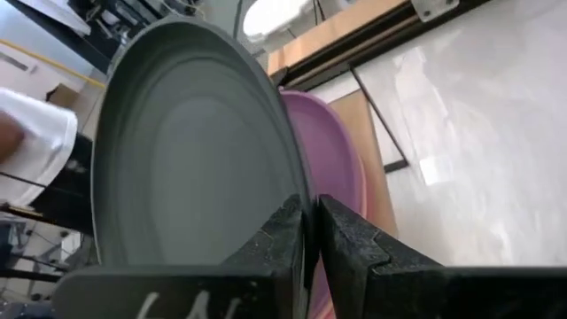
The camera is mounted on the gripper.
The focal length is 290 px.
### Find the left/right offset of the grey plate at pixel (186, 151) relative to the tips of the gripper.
Left: 7.4 cm

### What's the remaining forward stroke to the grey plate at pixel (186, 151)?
About 7.7 cm

